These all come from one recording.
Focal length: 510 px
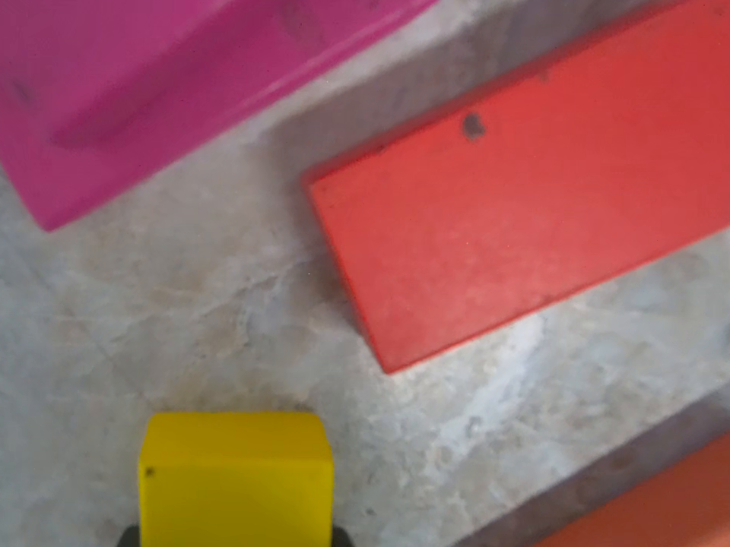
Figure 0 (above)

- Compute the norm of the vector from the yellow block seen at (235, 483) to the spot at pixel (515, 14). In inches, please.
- around 3 inches
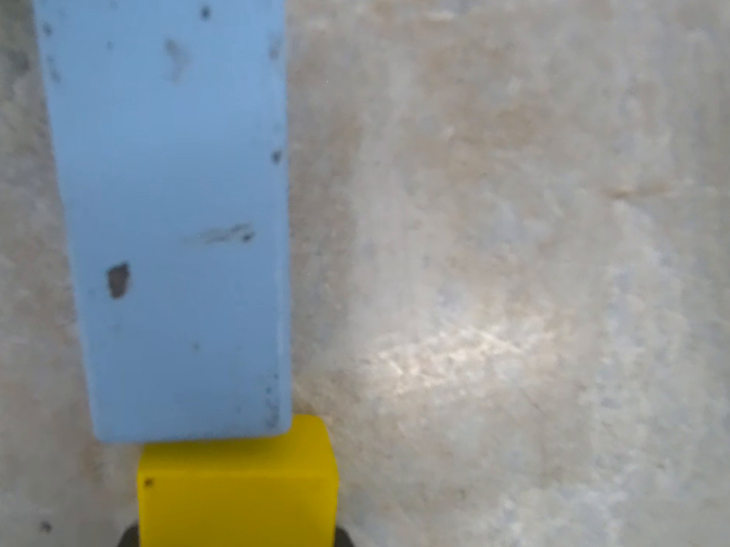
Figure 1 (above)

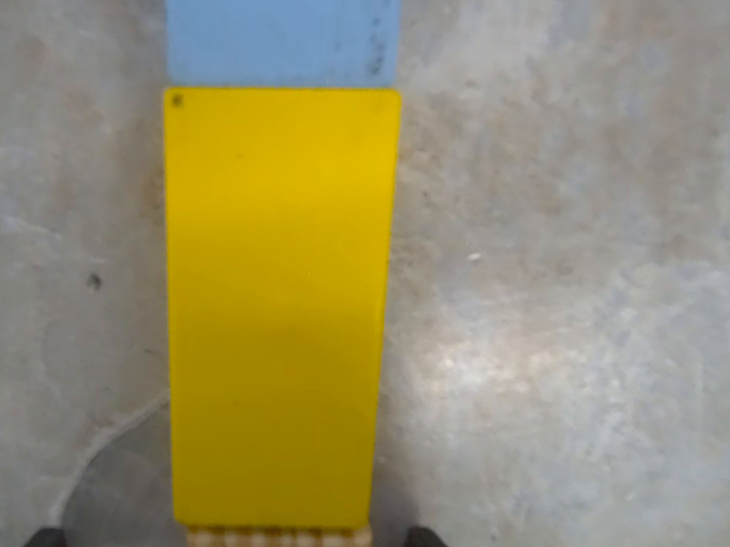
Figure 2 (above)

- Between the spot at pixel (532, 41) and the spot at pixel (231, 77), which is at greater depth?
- the spot at pixel (532, 41)
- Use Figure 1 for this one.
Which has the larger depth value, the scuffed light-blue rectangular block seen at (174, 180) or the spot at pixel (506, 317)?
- the spot at pixel (506, 317)
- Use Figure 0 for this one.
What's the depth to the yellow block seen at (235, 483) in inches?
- around 3 inches
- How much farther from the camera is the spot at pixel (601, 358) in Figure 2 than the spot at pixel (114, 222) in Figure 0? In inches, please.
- 1 inch
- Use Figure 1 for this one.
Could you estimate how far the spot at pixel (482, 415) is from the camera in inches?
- around 4 inches
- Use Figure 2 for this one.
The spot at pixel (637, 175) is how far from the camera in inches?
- around 4 inches
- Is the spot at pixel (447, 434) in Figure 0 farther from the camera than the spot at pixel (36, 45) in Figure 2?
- yes
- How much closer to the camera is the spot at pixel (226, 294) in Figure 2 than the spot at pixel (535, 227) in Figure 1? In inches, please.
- 1 inch
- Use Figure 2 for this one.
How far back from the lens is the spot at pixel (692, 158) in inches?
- around 4 inches
